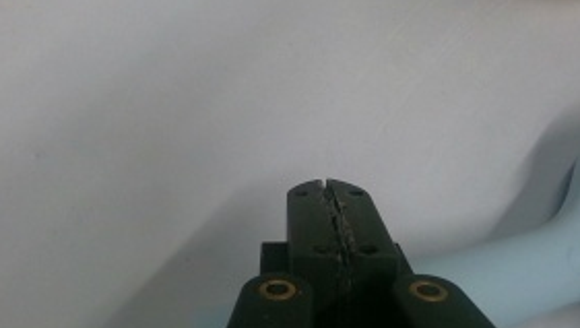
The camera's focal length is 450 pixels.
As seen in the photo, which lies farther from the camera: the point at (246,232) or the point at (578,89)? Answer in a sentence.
It would be the point at (578,89).
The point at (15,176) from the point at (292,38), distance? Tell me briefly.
Just about 9.6 cm.
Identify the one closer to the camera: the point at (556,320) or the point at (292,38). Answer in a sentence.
The point at (556,320) is nearer.
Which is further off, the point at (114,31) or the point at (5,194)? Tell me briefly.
Probably the point at (114,31).
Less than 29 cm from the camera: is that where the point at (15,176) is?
yes
